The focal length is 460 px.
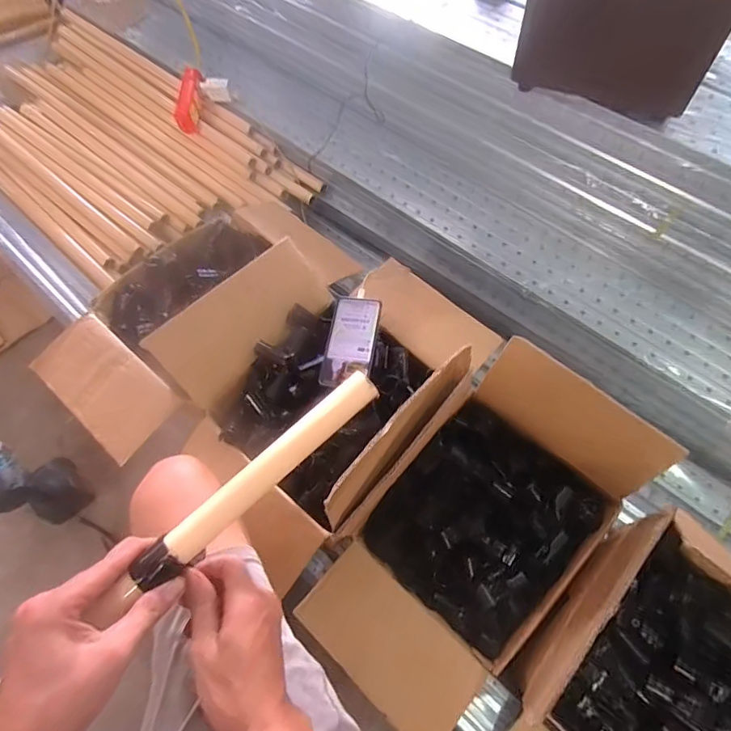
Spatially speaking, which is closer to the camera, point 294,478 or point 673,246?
point 294,478

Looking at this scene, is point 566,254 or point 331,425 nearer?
point 331,425

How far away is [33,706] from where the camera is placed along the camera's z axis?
279 mm

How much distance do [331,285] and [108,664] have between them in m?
0.67

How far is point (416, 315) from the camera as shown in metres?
0.81

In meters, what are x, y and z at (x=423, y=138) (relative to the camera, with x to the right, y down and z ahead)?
(0.129, -0.508, 1.041)

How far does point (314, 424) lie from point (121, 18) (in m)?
1.56

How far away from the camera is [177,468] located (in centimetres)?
53.0

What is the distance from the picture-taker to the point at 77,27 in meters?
1.29

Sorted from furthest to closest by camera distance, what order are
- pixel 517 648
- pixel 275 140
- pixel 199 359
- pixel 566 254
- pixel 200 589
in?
1. pixel 275 140
2. pixel 566 254
3. pixel 199 359
4. pixel 517 648
5. pixel 200 589

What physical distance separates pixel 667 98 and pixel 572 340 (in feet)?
1.41

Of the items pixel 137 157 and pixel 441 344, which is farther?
pixel 137 157

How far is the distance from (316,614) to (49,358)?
59.7 cm

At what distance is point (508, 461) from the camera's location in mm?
723

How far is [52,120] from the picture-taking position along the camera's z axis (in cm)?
124.0

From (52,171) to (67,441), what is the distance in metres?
0.72

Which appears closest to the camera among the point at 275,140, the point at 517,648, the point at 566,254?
the point at 517,648

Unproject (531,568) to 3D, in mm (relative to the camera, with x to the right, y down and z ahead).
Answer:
(246, 300, 688)

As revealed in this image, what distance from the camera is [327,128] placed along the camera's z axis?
105.9cm

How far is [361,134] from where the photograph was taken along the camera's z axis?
1050 millimetres

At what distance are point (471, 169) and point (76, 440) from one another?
104.7 centimetres

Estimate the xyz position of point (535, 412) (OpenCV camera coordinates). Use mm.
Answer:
(239, 66, 652)

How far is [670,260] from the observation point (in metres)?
0.85
